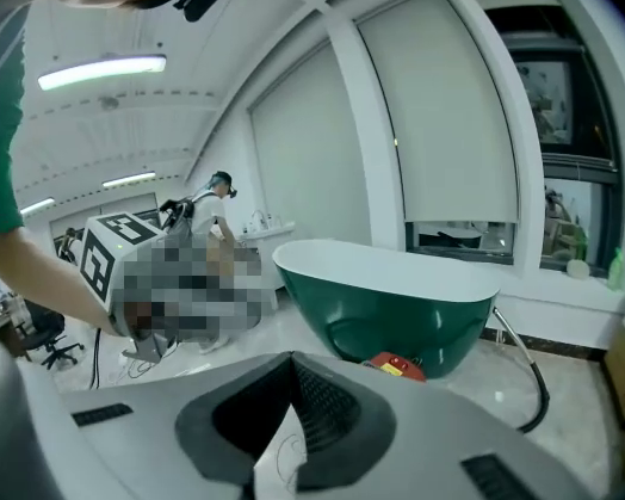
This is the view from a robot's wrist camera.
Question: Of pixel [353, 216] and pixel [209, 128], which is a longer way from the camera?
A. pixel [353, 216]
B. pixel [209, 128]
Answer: B. pixel [209, 128]

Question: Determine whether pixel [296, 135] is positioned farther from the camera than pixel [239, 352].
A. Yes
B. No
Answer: A. Yes

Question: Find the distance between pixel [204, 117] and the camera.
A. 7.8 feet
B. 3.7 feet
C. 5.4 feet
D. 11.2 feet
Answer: A. 7.8 feet

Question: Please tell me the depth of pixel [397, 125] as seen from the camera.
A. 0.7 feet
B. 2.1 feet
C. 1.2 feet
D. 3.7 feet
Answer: D. 3.7 feet

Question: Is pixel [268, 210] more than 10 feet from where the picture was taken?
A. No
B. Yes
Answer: A. No

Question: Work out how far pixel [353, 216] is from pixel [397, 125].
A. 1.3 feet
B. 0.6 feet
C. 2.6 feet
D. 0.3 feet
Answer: C. 2.6 feet

